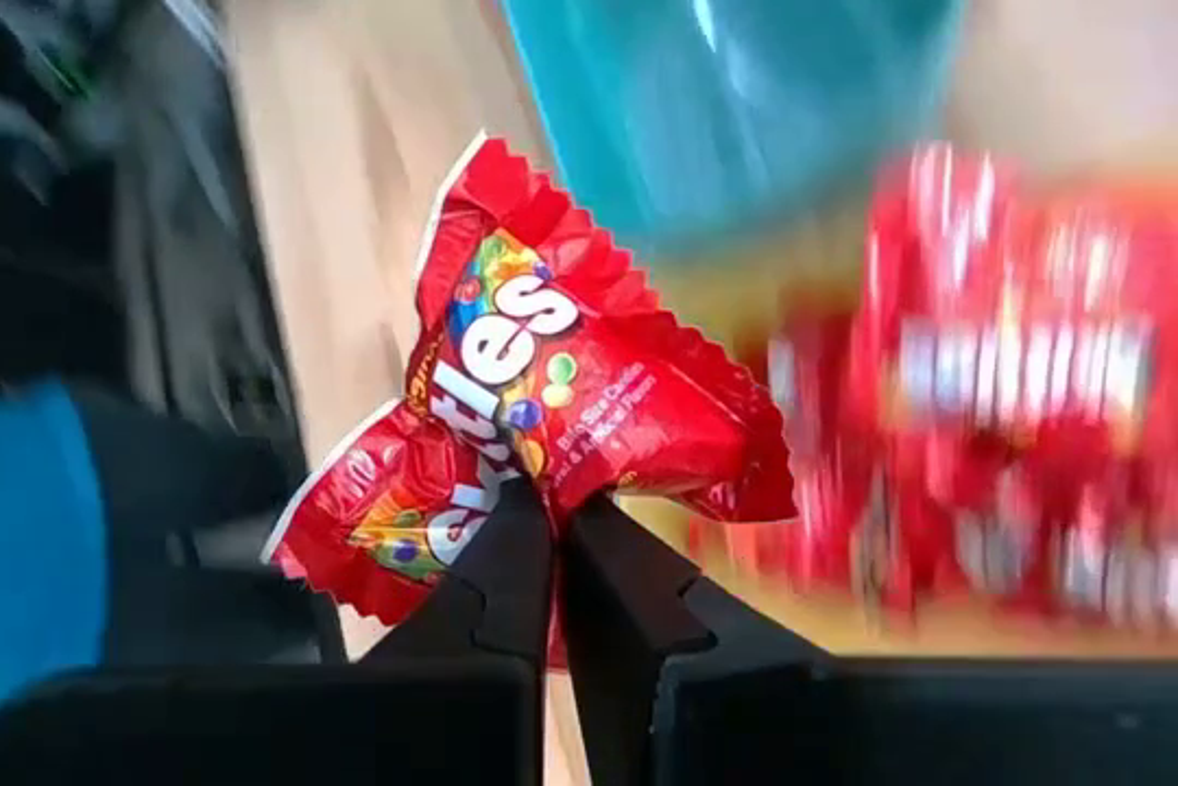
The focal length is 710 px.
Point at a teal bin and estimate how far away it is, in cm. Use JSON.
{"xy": [725, 105], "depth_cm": 30.3}
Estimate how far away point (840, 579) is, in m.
0.214
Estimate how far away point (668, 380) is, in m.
0.101
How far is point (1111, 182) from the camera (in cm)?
22.4
